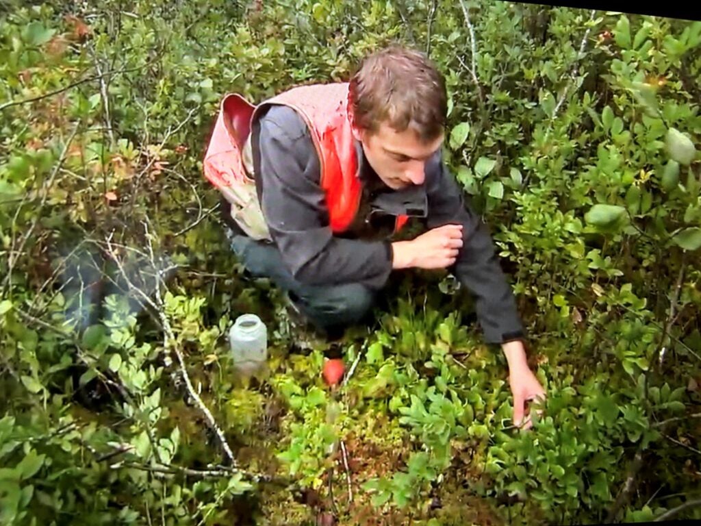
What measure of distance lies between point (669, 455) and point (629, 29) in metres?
0.67

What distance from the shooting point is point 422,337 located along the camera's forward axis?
1216 millimetres

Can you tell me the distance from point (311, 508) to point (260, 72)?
23.9 inches

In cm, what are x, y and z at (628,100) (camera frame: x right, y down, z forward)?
(43, -25, 128)

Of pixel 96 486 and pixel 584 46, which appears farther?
pixel 584 46

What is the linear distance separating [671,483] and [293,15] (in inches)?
36.2

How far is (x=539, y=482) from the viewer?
1.22 m

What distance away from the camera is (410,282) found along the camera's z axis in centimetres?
120

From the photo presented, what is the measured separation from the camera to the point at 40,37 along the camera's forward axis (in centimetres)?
101

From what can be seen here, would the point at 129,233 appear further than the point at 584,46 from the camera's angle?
No

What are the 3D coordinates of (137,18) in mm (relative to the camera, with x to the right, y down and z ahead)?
(-285, -326, 1104)

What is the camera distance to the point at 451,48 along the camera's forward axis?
1.23 metres

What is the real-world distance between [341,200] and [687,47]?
58cm

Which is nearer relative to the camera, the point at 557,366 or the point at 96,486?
the point at 96,486

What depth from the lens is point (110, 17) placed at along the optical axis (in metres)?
1.09

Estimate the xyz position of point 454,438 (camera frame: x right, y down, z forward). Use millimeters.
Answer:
(152, 255, 1200)

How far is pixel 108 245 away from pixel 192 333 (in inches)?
6.2

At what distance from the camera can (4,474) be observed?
3.05ft

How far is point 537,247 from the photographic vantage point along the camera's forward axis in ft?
4.17

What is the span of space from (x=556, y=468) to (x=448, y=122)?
530mm

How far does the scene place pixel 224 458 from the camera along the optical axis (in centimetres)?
110
